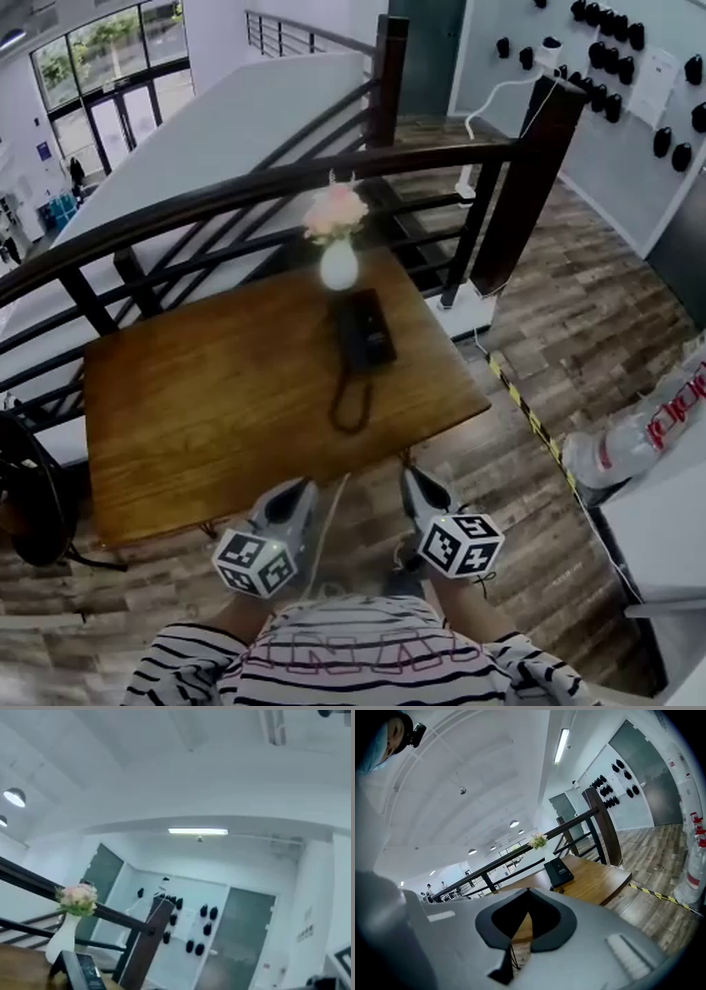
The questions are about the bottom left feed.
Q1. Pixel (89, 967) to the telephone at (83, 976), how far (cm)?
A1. ~5.2 cm

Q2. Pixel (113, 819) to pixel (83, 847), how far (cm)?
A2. ~147.4 cm

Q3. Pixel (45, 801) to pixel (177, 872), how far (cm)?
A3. ~462.9 cm

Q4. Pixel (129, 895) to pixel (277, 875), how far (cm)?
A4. ~374.5 cm

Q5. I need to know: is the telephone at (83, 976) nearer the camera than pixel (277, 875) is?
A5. Yes

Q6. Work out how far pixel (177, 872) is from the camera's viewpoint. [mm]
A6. ~4397 mm

